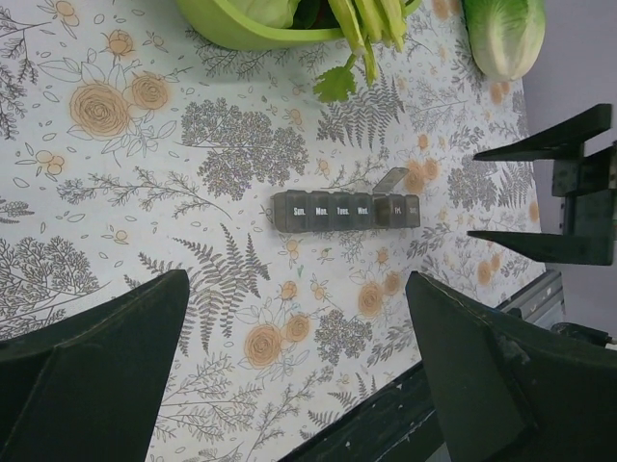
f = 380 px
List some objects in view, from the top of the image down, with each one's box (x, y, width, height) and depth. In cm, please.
- green bowl: [176, 0, 246, 51], 26.7 cm
- green celery: [329, 0, 37, 56], 29.4 cm

